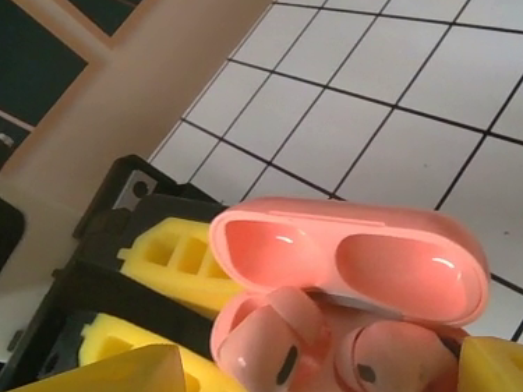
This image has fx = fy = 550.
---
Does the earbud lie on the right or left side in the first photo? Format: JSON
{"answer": "right"}
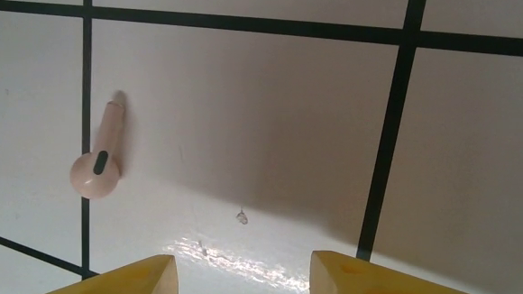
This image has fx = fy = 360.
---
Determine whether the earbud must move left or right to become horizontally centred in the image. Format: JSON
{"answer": "right"}
